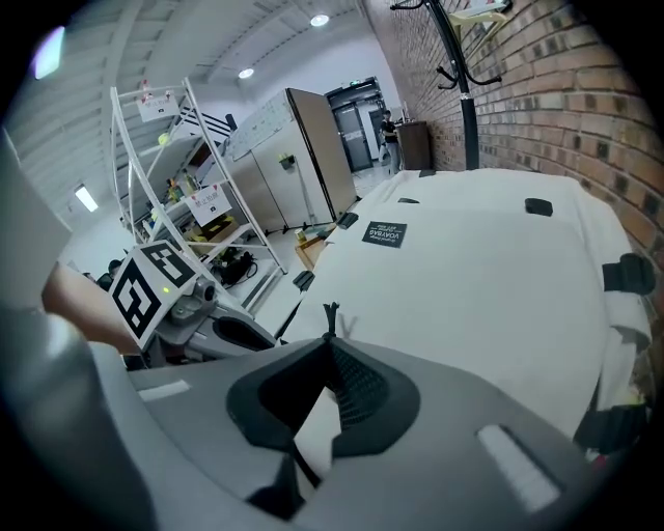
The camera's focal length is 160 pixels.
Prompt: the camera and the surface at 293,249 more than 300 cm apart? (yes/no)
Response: No

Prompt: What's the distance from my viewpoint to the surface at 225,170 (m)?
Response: ~0.978 m

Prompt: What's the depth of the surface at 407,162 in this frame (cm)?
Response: ~201.9 cm

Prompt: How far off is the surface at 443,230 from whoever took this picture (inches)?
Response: ~4.8 in

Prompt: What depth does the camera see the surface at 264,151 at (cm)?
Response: ~178.3 cm

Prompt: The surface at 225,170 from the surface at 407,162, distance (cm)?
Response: ~239.1 cm

